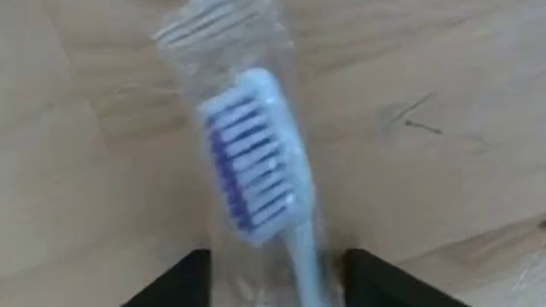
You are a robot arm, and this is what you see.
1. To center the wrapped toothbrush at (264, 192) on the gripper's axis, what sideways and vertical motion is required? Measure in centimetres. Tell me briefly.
0.4 cm left and 2.2 cm up, roughly.
